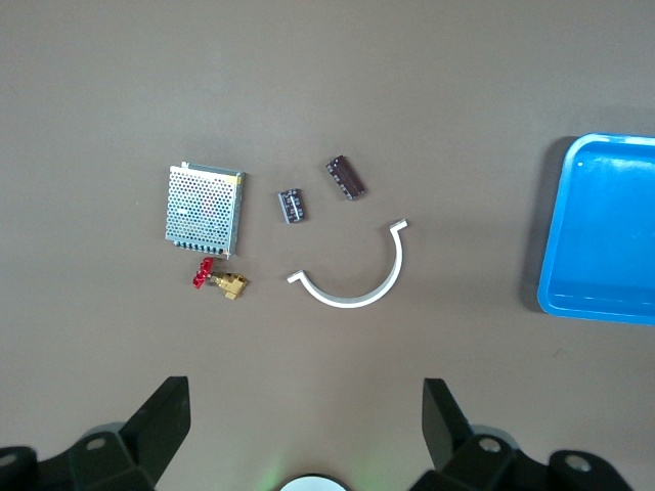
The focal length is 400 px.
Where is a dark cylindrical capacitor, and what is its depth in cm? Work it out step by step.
Pixel: (345, 177)
Endpoints: (333, 158), (359, 197)
Size in the image = √((359 − 333)² + (197 − 158)²) = 47 px
Real size ≈ 6.8 cm
Distance from the camera = focal length × real size ÷ size in the image = 400 × 6.8 ÷ 47 = 57.9 cm
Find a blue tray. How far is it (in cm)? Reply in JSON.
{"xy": [605, 296], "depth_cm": 60.4}
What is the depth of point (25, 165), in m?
0.615
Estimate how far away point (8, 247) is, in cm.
64.4
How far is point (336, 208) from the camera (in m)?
0.603
